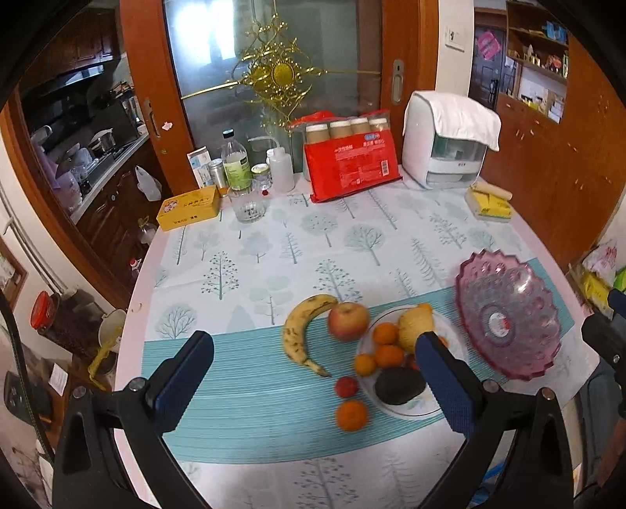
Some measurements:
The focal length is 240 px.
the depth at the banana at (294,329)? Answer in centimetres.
I'd estimate 36.7 cm.
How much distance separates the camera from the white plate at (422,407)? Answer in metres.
It's 0.293 m away.
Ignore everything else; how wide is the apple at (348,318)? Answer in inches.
roughly 2.5 in
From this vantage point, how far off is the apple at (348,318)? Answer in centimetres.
The depth is 34.5 cm.
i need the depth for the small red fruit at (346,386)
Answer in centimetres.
Somewhere near 30.6 cm.
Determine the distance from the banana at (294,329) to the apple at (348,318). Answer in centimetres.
Close to 8.7 cm.
